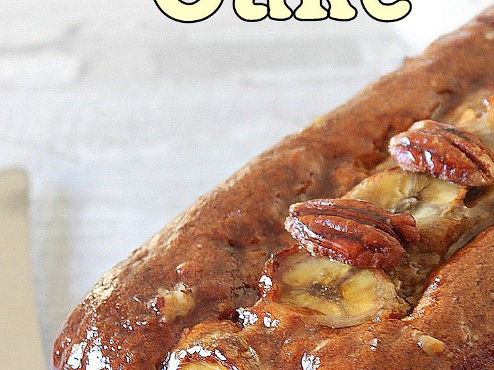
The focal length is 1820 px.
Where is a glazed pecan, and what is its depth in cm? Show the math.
Position in the image: (351, 232)
Opposite edges: (285, 220), (417, 241)
Apparent size = √((417 - 285)² + (241 - 220)²) = 134 px
Actual size ≈ 3.0 cm
Depth = focal length × actual size / apparent size = 1820 × 3.0 / 134 = 40.7 cm
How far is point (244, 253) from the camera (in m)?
0.42
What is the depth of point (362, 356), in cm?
38.2
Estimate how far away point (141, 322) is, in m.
0.41
